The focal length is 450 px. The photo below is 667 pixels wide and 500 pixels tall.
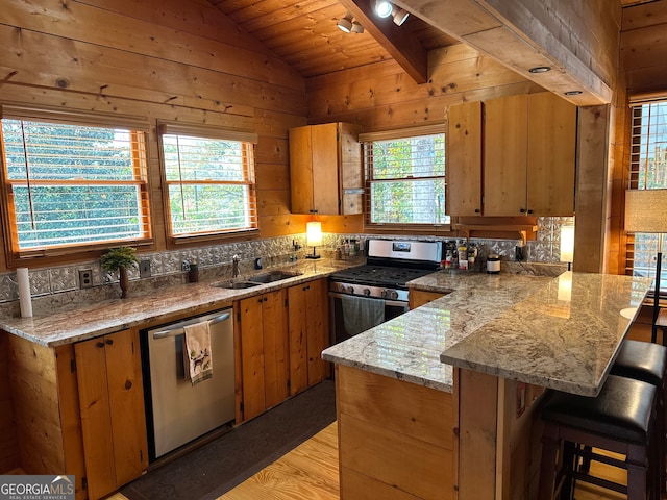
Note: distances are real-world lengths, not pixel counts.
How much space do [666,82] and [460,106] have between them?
1.30 metres

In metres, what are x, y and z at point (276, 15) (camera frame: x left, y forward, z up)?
(0.46, 3.68, 1.91)

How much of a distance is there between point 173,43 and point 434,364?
10.0 ft

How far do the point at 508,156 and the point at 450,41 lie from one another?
1.17 m

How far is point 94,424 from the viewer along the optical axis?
2420 mm

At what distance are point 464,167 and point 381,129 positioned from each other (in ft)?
3.48

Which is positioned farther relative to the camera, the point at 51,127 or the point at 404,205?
the point at 404,205

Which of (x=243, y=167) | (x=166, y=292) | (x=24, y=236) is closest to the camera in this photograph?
(x=24, y=236)

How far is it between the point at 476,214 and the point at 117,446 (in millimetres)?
2795

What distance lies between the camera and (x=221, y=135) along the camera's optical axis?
3.75 m

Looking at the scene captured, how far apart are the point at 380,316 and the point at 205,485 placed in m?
1.70

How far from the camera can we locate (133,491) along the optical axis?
254 cm

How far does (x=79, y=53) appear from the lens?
2900 mm

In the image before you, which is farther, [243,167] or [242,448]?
[243,167]

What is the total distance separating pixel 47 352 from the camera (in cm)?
230

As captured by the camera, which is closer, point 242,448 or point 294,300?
point 242,448

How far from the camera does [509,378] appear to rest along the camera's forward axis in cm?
139

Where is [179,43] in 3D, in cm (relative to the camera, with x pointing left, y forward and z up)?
(117, 345, 158)

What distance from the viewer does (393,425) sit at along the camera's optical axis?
177 cm

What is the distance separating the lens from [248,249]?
4.08 meters

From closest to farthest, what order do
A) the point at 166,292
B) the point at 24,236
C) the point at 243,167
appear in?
the point at 24,236 → the point at 166,292 → the point at 243,167

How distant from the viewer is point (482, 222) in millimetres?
3611

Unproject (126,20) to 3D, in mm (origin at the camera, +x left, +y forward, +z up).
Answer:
(1427, 3123, 1585)
